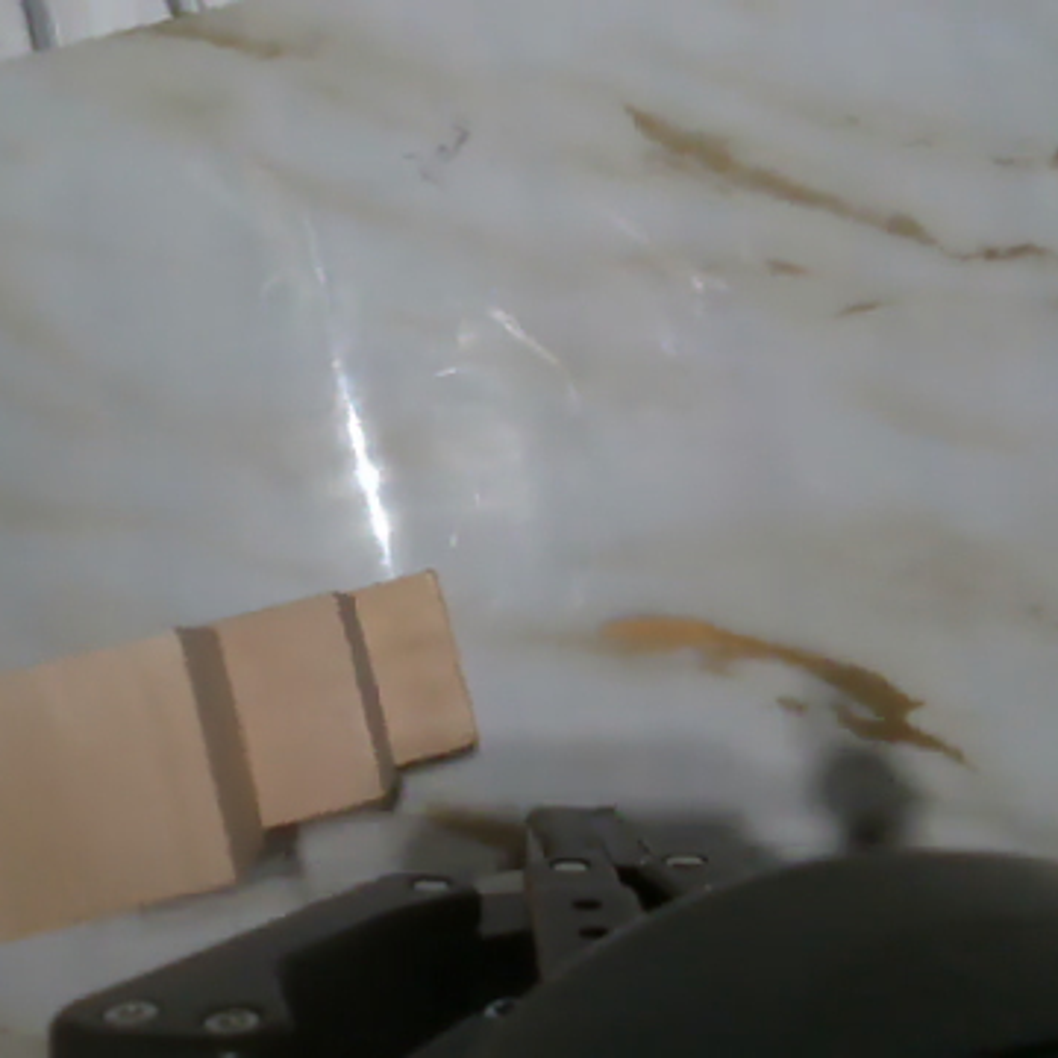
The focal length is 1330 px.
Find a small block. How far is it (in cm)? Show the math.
Location: (304, 692)
Edge pixels: (278, 608), (334, 811)
Apparent size = √((334 - 278)² + (811 - 608)²) = 211 px
Actual size ≈ 4.9 cm
Depth = focal length · actual size / apparent size = 1330 · 4.9 / 211 = 30.9 cm
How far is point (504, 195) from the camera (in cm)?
40.7
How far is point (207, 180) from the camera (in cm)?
41.2
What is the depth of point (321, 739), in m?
0.306
